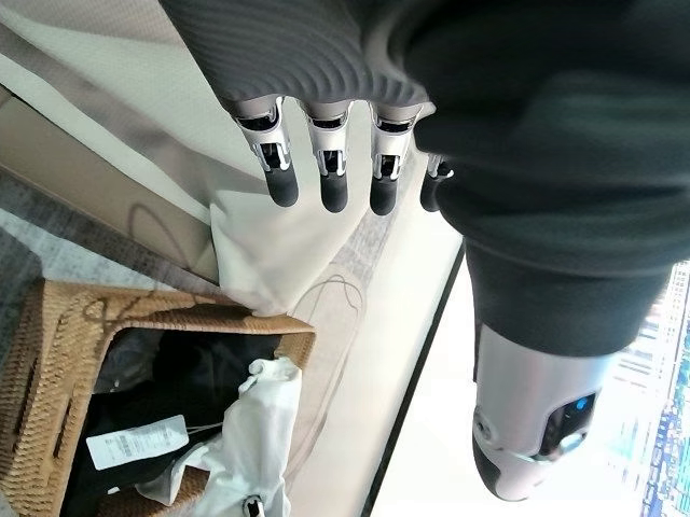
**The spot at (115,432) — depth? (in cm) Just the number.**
39.0

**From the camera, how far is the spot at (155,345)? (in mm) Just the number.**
443

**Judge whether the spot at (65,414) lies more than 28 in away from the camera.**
No

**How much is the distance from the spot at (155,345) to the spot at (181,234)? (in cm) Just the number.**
17.0

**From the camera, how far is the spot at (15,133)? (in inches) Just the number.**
9.6

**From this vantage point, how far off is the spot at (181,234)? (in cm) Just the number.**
37.1

